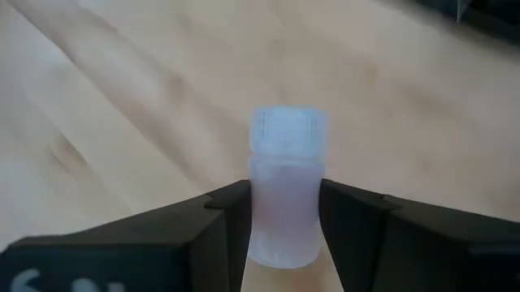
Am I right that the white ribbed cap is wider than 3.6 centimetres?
no

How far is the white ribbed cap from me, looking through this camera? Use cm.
approximately 8.9 centimetres

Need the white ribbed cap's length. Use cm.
approximately 2.8 centimetres

